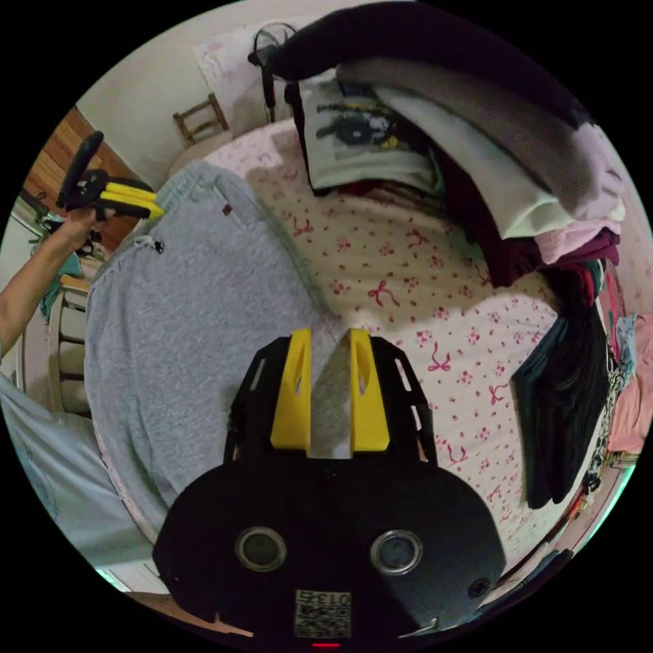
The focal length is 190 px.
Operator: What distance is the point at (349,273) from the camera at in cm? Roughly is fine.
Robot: 20
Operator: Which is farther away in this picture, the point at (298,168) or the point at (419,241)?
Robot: point at (298,168)
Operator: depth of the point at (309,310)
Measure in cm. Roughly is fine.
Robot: 18
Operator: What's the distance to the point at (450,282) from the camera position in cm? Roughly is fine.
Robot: 19
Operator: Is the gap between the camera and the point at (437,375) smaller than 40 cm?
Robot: Yes
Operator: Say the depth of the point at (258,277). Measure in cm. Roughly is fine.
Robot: 19
